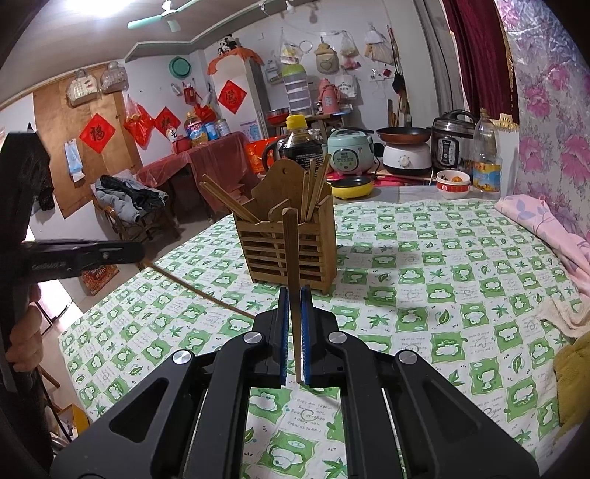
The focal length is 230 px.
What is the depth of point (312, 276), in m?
0.345
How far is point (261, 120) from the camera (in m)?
2.350
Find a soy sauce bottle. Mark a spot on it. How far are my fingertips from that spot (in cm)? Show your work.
Where the fingertips would meet: at (297, 298), depth ≈ 12.9 cm
Soy sauce bottle: at (302, 148), depth ≈ 34.2 cm
Forward = object depth − fingertip depth = 34.2 − 12.9 = 21.3 cm
Right of the fingertips ≈ 0.9 cm
Down from the fingertips ≈ -17.5 cm
Straight-line distance = √(forward² + right² + down²) = √(21.3² + 0.9² + (-17.5)²) = 27.6 cm
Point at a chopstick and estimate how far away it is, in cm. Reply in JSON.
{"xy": [210, 185], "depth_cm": 30.8}
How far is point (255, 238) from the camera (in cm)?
35.3
